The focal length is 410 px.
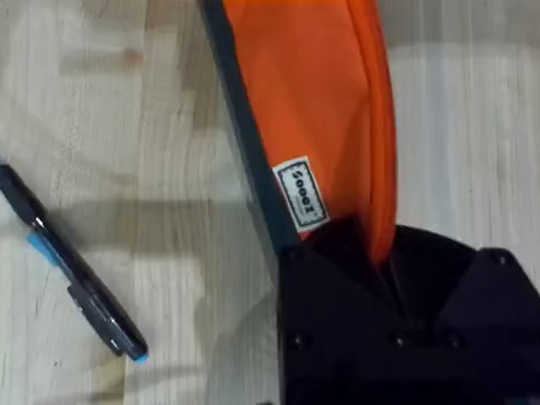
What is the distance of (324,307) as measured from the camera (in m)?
0.137

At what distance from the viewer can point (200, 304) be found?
240 millimetres

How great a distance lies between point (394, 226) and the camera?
176 millimetres

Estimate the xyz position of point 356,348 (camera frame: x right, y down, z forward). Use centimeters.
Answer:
(2.6, 4.4, 12.2)

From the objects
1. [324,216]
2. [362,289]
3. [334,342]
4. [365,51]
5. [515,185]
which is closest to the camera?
[334,342]

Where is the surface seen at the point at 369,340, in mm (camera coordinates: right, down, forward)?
(31, 42, 125)

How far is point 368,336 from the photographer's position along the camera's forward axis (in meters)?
0.126

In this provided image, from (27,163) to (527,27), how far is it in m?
0.366

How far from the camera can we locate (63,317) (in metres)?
0.224

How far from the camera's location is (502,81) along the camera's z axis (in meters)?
0.308

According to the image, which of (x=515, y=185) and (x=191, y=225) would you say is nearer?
(x=191, y=225)

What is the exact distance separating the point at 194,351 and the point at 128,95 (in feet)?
0.514

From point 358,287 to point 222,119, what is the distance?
0.499 ft

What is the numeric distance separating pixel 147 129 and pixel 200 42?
0.067 meters

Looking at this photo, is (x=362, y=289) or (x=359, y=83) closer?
(x=362, y=289)

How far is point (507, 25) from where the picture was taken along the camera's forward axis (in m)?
0.316

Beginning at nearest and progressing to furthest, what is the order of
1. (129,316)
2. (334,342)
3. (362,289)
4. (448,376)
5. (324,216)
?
(448,376), (334,342), (362,289), (324,216), (129,316)

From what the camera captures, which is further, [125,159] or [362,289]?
[125,159]

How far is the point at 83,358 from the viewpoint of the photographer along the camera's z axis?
8.79 inches

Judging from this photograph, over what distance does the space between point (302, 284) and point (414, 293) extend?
4.3cm

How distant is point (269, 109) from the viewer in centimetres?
20.2

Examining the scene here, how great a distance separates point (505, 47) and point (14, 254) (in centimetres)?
36.2

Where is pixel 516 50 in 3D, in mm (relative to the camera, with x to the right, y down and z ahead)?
(189, -117, 315)
